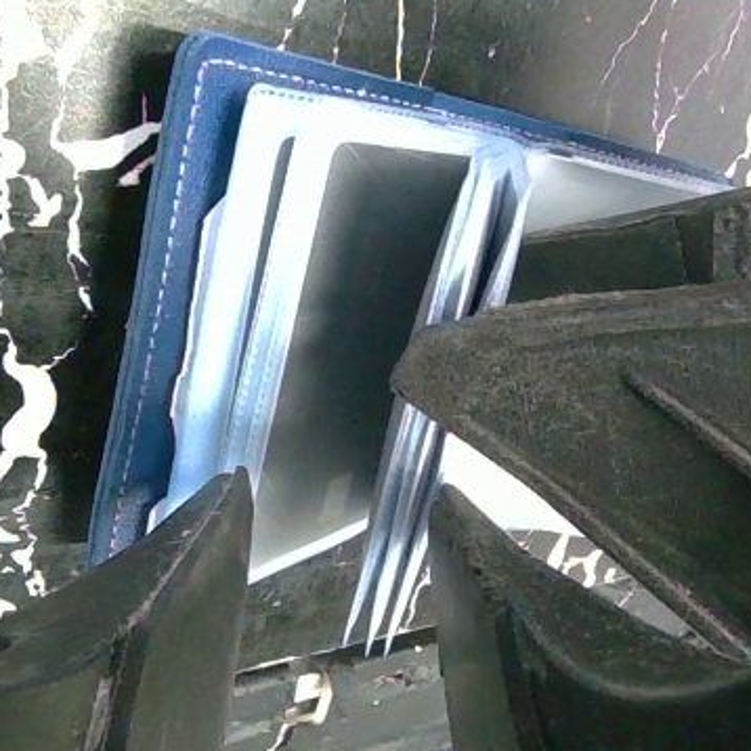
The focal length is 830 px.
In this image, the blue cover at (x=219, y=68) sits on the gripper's left.
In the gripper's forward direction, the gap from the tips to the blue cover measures 3.5 centimeters.
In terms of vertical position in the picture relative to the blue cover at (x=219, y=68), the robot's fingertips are further down.
